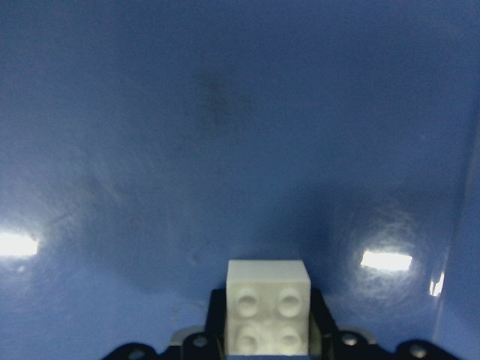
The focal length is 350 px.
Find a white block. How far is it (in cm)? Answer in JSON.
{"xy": [267, 290], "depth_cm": 13.4}
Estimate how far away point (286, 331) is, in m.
0.135
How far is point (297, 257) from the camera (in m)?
0.147
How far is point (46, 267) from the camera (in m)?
0.150
